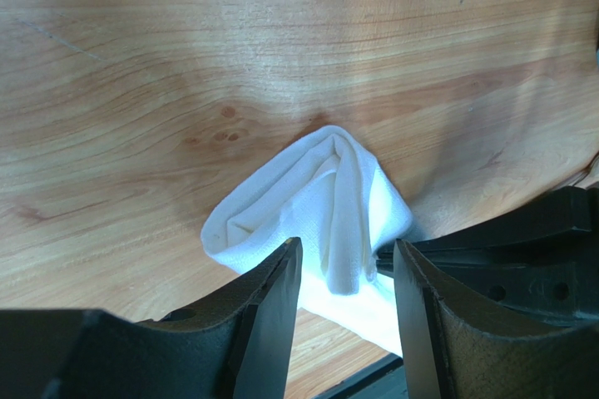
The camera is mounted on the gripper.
<question>Tell me if the tool tip is pointed at the white cloth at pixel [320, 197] with no more than 3 centimetres of miss.
A. Yes B. No</question>
<answer>A</answer>
<question>how far do I still have to push forward to be even with the white cloth
A. 13.7 centimetres B. 3.2 centimetres C. 6.7 centimetres D. 28.2 centimetres</question>
<answer>B</answer>
